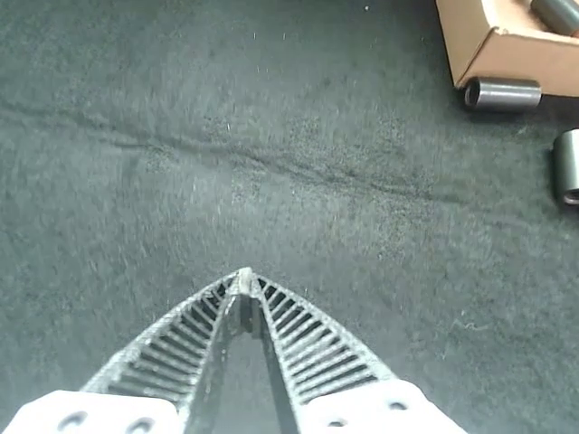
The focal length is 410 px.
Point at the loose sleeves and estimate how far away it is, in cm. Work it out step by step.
Position in the image: (504, 93)
Opposite edges: (501, 111), (504, 79)
Size in pixels = √((504 − 501)² + (111 − 79)²) = 32 px
Actual size ≈ 1.6 cm
Distance from the camera = focal length × actual size / size in pixels = 410 × 1.6 / 32 = 20.5 cm
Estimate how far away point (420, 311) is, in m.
0.17
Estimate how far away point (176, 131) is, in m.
0.20
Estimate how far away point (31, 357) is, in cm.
15.4
